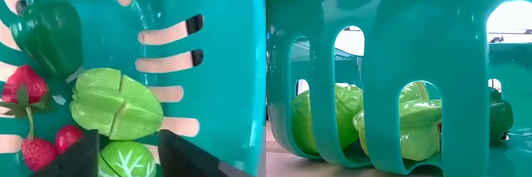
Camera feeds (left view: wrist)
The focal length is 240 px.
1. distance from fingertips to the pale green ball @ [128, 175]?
0.071 m
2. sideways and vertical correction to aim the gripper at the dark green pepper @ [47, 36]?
0.053 m to the left, 0.041 m up
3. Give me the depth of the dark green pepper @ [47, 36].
0.159 m
